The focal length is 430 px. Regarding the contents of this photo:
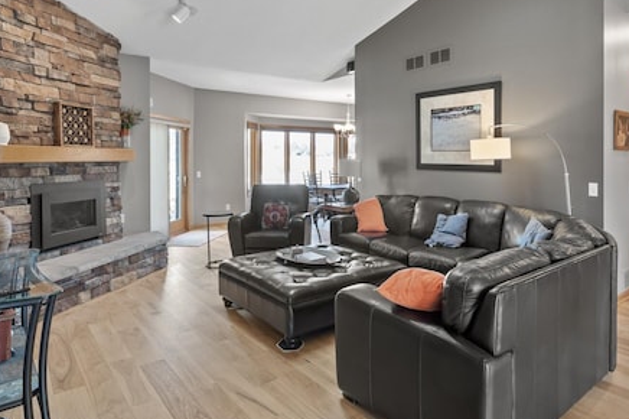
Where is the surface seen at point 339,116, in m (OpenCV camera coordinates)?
(0.64, -2.32, 10.53)

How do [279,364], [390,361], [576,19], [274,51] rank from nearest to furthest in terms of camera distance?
1. [390,361]
2. [279,364]
3. [576,19]
4. [274,51]

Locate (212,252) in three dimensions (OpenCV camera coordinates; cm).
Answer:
(-147, 60, 654)

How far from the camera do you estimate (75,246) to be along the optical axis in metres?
4.80

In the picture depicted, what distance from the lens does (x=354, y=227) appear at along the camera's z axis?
17.0 feet

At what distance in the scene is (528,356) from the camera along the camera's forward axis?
196cm

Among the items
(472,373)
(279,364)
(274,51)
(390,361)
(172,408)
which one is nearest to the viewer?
(472,373)

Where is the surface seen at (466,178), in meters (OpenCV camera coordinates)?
(1.80, -0.37, 4.99)

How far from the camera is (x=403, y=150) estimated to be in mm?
5808

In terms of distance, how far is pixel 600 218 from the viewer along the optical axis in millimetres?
3809

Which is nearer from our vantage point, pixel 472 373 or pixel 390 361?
pixel 472 373

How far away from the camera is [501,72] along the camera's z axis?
4.53 metres

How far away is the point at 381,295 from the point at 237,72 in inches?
216

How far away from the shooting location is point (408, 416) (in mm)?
2119

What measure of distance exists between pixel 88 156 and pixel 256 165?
16.6 ft

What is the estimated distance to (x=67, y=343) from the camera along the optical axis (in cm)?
348

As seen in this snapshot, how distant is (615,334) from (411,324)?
63.3 inches

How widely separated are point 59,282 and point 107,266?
0.59 m

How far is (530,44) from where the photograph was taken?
13.8 ft

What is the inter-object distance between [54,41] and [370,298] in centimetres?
410

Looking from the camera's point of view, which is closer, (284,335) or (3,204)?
(284,335)

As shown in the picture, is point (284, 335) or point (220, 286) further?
point (220, 286)

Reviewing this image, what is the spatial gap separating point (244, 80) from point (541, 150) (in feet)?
16.8
